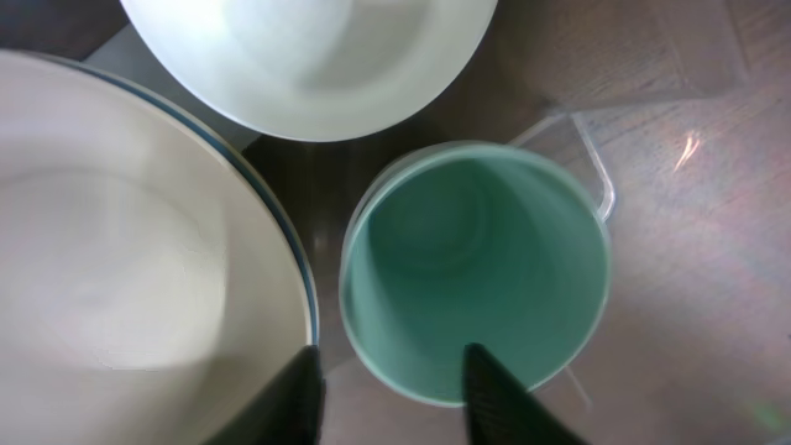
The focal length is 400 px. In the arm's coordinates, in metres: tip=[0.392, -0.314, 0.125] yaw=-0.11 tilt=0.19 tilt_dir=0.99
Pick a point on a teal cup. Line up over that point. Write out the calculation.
Teal cup: at (476, 258)
Spot straight below the gripper: (375, 223)
Error right in the picture ~ 0.052 m
Error up in the picture ~ -0.017 m
Picture right, in the arm's axes = (cos(yaw), sin(yaw)) = (cos(-0.11), sin(-0.11)) = (0.994, -0.110)
Picture up, in the arm's axes = (-sin(yaw), cos(yaw)) = (0.110, 0.994)
Move = error right * picture right + error up * picture up = 0.052 * (0.994, -0.110) + (-0.017) * (0.110, 0.994) = (0.050, -0.023) m
Target = tip + move = (0.392, -0.314) + (0.050, -0.023) = (0.442, -0.337) m
Distance to move = sqrt(0.050**2 + (-0.023)**2) = 0.055 m
Lined up before moving (within 0.02 m)? 0.055 >= 0.02, so no
